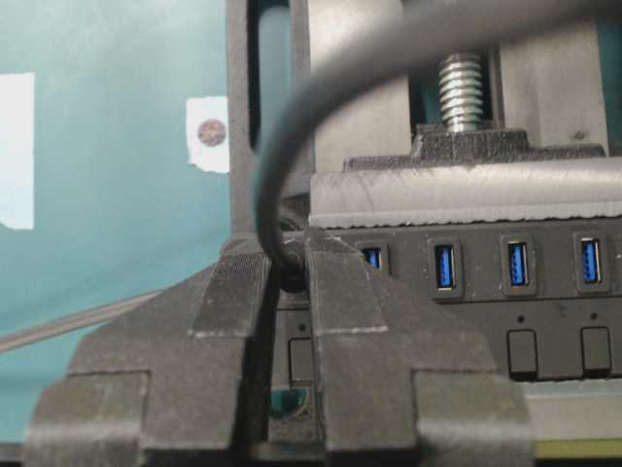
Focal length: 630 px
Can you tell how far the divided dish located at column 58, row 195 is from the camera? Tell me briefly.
I don't see a divided dish.
